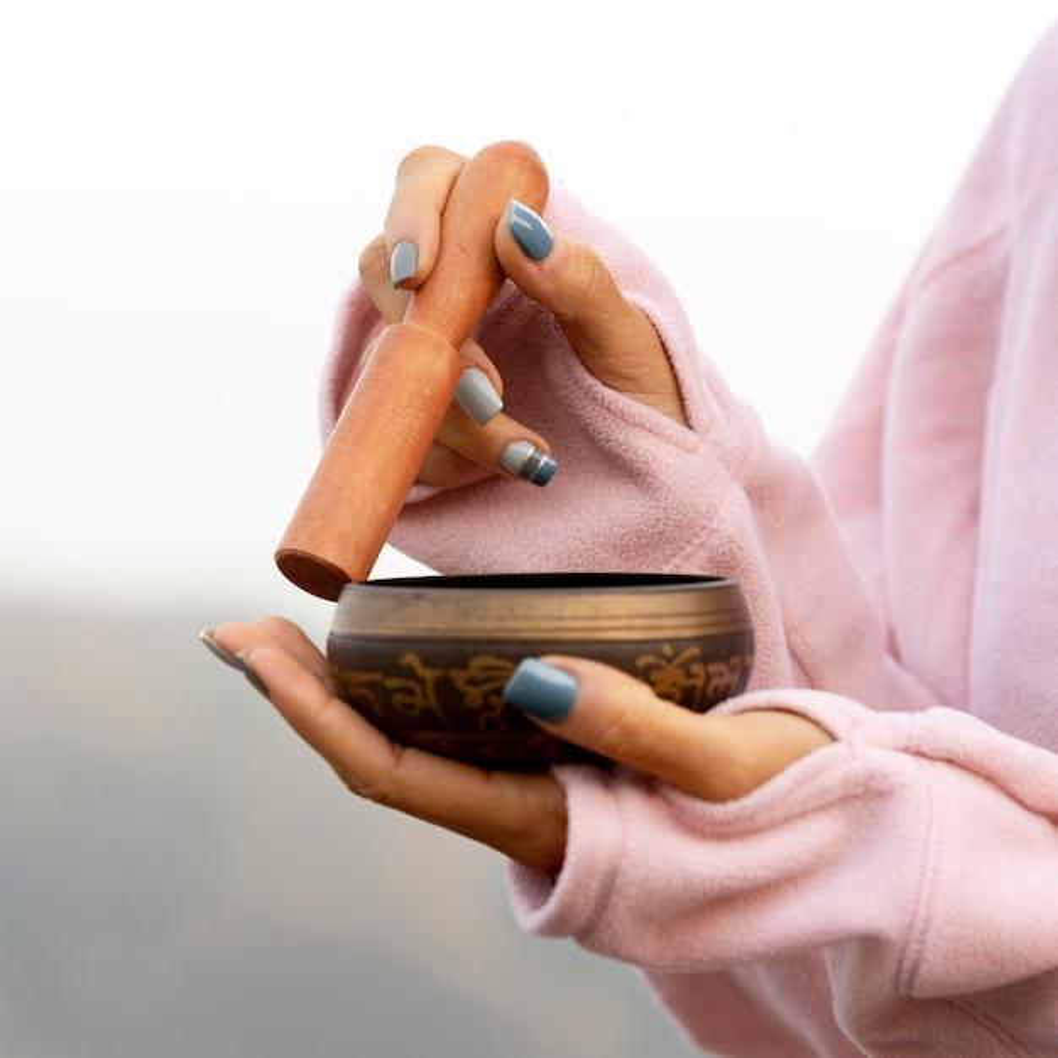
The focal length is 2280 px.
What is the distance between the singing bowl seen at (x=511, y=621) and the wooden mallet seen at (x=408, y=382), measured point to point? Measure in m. The distance is about 0.097 m.
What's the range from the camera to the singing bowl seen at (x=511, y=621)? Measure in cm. Its depth is about 53.9 cm.
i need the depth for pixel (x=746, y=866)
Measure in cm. 56.5 cm.
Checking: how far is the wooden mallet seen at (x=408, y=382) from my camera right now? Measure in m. Around 0.610 m.
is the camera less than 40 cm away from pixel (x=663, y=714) no
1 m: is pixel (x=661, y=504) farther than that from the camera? no
